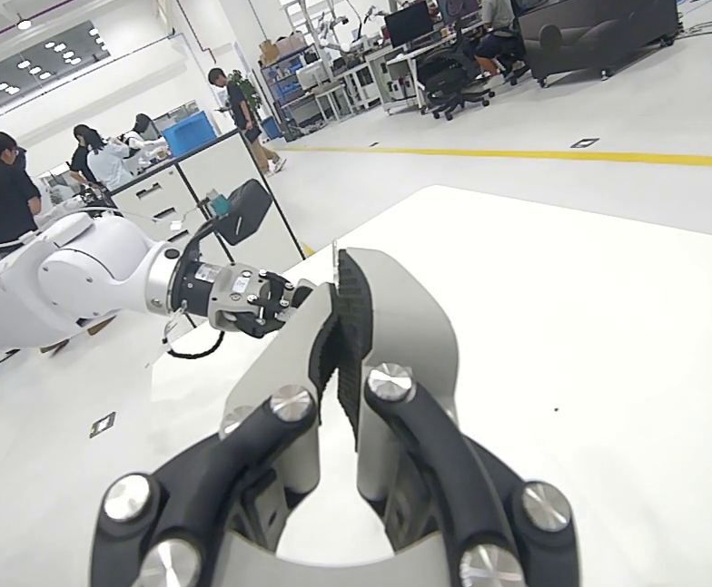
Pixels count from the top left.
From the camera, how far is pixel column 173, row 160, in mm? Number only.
1996
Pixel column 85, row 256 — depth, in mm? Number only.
426
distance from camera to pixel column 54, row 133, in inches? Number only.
236.9
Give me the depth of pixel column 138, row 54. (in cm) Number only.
628.4
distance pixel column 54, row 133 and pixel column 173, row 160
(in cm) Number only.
576.2
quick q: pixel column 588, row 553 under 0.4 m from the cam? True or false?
True
